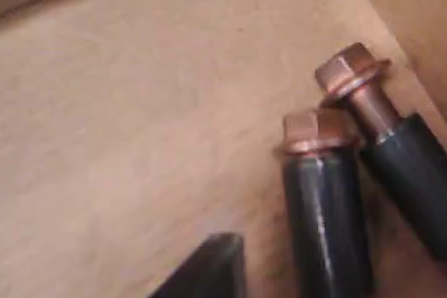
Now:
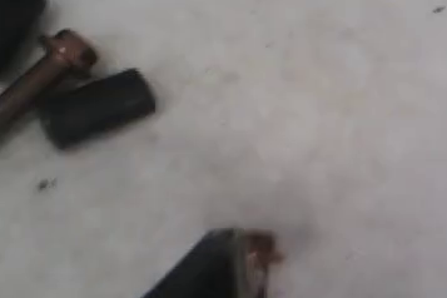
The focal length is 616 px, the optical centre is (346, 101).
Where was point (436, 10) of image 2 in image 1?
out of view
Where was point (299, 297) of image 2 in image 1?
out of view
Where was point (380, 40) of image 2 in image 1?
out of view
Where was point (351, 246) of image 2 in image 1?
out of view
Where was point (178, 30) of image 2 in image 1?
out of view
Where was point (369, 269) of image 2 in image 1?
out of view
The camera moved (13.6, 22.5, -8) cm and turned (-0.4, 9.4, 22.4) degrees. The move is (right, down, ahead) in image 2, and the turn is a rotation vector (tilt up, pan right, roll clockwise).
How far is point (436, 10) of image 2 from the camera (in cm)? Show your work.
In image 1: out of view, so can't triangulate
Depth ≈ 23.9 cm
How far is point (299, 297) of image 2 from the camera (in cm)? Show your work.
In image 1: out of view, so can't triangulate
Depth ≈ 19.3 cm
